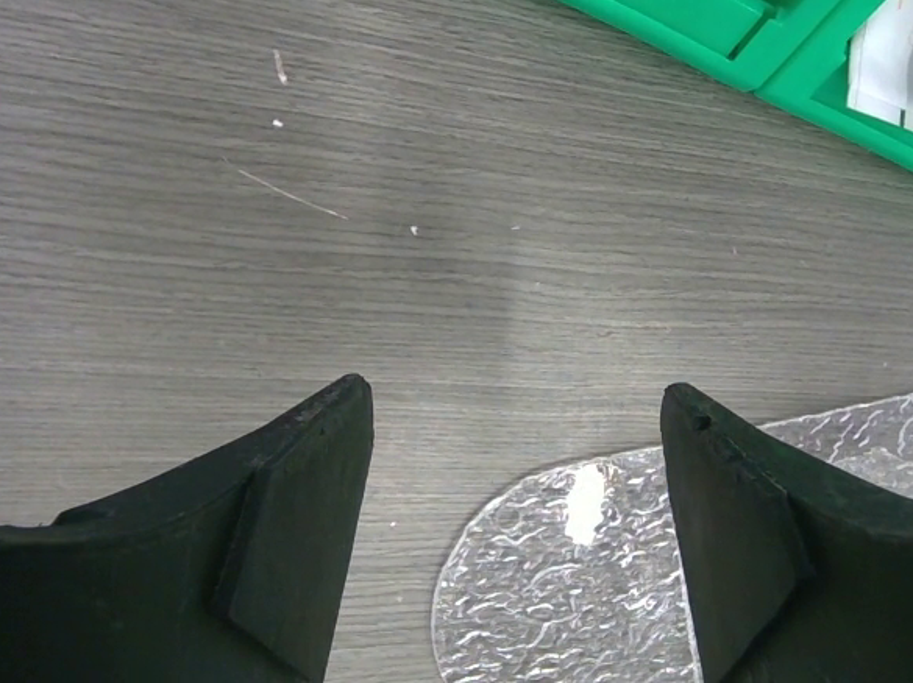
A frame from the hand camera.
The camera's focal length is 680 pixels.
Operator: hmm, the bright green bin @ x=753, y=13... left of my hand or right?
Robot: right
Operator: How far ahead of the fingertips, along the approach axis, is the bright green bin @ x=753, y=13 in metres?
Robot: approximately 0.126 meters
